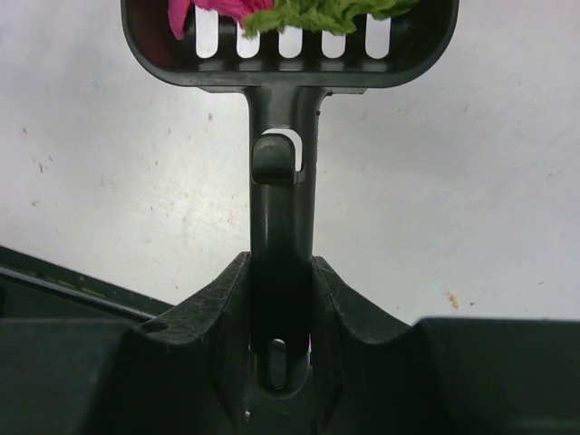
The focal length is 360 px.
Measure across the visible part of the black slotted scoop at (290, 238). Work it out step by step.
Physical size ≈ 12.1 cm
Edges: (290, 59), (290, 395)
Size in the image = 395 - 59 = 336 px
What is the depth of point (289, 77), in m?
0.113
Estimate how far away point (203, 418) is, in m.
0.067
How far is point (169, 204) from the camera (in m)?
0.392
